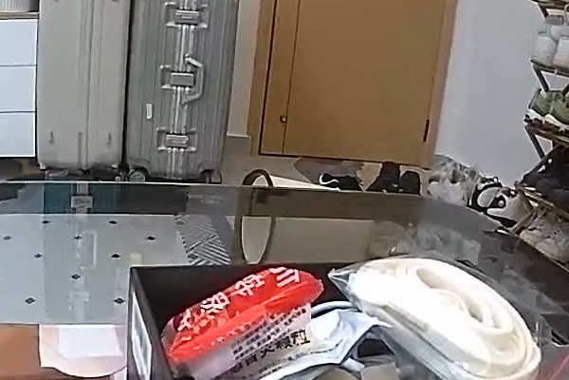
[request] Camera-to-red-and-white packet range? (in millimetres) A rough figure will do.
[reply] 190 millimeters
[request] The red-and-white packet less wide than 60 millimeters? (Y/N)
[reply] Y
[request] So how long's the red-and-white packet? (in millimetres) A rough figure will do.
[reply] 58 millimeters
